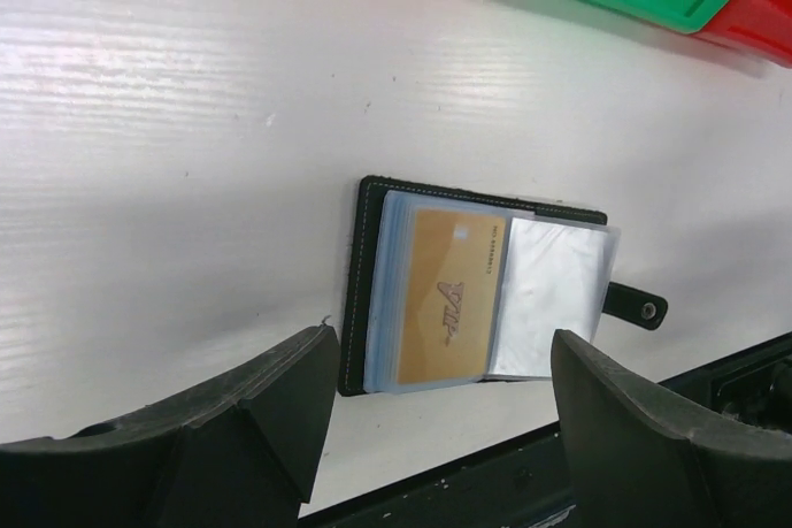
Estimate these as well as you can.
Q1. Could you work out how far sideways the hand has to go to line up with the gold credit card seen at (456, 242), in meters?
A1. right: 0.003 metres

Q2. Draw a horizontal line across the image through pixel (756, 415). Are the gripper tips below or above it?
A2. above

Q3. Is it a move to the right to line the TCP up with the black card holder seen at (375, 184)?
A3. no

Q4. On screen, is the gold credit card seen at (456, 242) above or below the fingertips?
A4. above

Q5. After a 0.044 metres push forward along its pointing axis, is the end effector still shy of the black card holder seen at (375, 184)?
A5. yes

